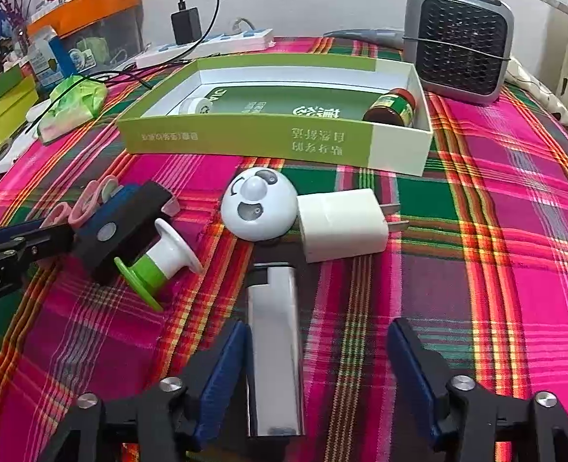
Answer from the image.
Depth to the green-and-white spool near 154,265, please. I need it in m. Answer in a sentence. In this image, the depth of the green-and-white spool near 154,265 is roughly 0.125 m.
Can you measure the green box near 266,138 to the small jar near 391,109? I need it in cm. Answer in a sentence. The distance separating the green box near 266,138 and the small jar near 391,109 is roughly 8.6 cm.
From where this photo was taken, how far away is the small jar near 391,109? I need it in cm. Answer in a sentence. Seen from the camera, the small jar near 391,109 lies at a depth of 18.2 cm.
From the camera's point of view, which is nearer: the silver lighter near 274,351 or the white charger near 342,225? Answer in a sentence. Comparing the silver lighter near 274,351 and the white charger near 342,225, the smaller distance from the camera belongs to the silver lighter.
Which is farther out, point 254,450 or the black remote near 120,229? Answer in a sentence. Of the two, point 254,450 and the black remote near 120,229, the farther is the black remote near 120,229.
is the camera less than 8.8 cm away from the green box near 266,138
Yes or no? No
